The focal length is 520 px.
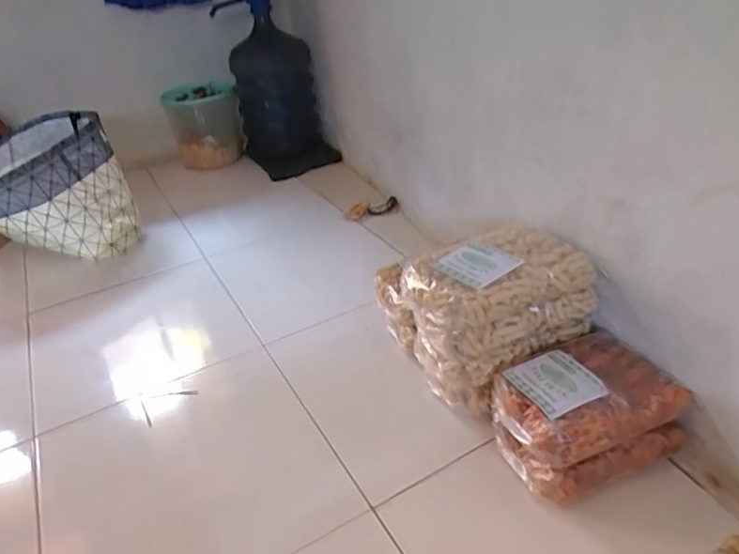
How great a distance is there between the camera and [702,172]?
606mm

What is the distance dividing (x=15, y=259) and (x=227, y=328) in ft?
1.874

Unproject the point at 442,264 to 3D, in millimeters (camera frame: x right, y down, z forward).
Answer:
(106, -18, 760)

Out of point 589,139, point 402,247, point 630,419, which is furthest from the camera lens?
point 402,247

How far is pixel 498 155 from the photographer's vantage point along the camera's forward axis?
961 mm

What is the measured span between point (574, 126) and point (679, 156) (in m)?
0.192

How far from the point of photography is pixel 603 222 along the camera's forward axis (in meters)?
0.777

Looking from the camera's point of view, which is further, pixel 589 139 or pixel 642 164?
pixel 589 139

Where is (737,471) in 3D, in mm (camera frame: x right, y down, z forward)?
(473, 251, 688)

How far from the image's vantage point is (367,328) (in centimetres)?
106.4

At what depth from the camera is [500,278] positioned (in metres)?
0.726

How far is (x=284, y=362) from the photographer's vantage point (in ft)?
3.453

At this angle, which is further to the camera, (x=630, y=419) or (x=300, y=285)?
(x=300, y=285)

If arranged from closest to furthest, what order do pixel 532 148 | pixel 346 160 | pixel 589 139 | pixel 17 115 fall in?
1. pixel 589 139
2. pixel 532 148
3. pixel 346 160
4. pixel 17 115

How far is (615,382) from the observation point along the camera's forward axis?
72.7cm

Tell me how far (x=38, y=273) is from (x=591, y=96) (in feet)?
4.447

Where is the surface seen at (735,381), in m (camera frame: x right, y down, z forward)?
(0.440, 0.126, 0.643)

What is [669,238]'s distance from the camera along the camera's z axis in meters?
0.674

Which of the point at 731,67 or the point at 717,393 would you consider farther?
the point at 717,393

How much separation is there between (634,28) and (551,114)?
0.208 metres

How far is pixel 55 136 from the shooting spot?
57.51 inches

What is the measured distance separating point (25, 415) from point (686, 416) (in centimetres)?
167.6

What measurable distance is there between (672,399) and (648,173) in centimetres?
29.9
